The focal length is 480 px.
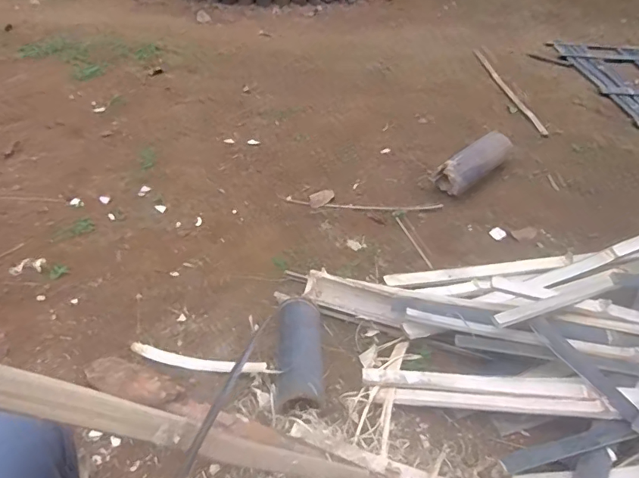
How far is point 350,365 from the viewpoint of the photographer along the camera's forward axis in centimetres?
99.0

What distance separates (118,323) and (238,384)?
30.4 centimetres

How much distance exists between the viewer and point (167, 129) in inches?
63.31

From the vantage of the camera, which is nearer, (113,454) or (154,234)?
(113,454)

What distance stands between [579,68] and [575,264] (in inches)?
62.71

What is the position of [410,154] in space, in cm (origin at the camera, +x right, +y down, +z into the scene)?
(30.8, -28.5, 161.1)

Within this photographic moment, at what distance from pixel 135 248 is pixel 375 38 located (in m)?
1.785

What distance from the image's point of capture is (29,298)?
1023mm

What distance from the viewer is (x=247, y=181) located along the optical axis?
1428 mm

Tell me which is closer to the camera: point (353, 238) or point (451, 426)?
point (451, 426)

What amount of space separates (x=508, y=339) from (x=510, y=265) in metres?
0.334

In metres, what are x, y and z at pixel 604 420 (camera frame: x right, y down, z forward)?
(0.502, 0.320, 0.842)

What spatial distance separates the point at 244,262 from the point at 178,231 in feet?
0.667

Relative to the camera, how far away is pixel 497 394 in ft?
2.896

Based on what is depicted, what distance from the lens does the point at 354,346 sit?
3.401ft

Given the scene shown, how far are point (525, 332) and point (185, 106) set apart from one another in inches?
53.87

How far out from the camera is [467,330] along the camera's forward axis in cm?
97.9

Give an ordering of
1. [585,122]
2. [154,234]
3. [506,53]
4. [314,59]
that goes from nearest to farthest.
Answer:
1. [154,234]
2. [585,122]
3. [314,59]
4. [506,53]

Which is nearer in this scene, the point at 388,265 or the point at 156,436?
the point at 156,436

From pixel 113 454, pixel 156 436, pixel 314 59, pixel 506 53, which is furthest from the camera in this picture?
pixel 506 53

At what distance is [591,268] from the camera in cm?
121.7

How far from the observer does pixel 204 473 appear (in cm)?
77.3

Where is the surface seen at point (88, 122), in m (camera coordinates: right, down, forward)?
(-0.759, -0.385, 1.573)
